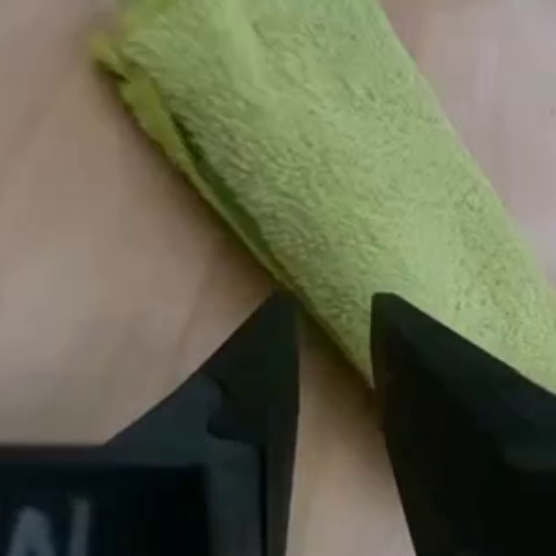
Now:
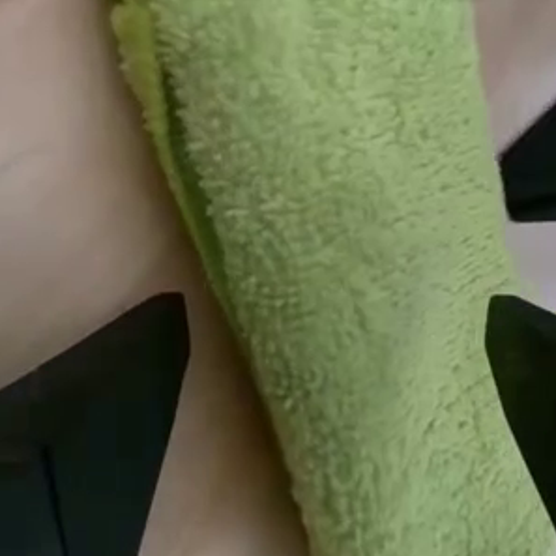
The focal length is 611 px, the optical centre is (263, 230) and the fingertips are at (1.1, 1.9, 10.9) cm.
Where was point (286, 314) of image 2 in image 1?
[320, 252]
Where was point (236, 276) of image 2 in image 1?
[274, 238]
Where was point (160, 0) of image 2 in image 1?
[156, 69]
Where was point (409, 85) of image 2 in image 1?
[347, 64]
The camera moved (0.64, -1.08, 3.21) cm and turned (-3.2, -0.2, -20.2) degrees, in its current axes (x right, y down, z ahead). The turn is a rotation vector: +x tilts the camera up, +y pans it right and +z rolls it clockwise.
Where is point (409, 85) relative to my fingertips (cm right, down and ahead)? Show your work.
Match in image 1: (347, 64)
Lens distortion: small, but the point shifts too little to triangulate reliably
Depth by eye ≈ 12.3 cm
Right of the camera = (x − centre x) × depth / focal length = (409 − 263) × 12.3 / 611 = 2.9 cm
Down from the camera = (y − centre y) × depth / focal length = (85 − 230) × 12.3 / 611 = -2.9 cm
From the fingertips = (right, down, depth) − fingertips = (2.9, -2.9, 12.3) − (1.1, 1.9, 10.9) = (1.8, -4.8, 1.4) cm
Between the fingers? no
